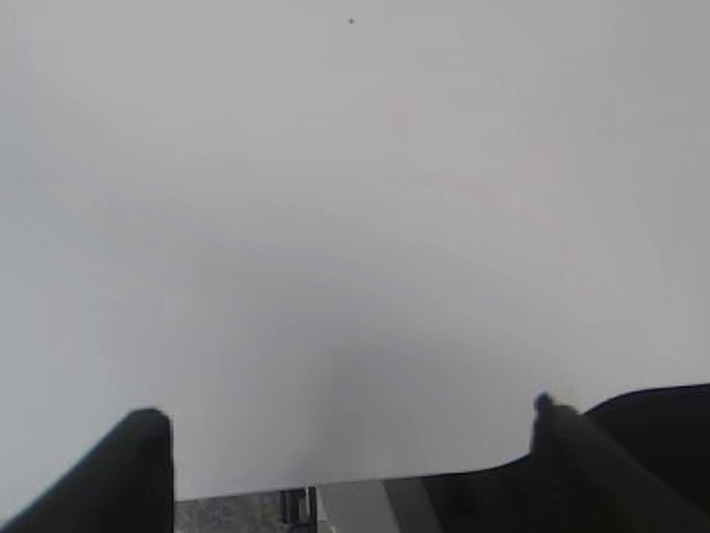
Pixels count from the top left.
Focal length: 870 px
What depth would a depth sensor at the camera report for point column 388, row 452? 12.9 in
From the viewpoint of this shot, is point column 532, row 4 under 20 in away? yes
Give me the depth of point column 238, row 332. 12.5 in
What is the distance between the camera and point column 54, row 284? 12.2 in
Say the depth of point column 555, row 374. 13.0 in
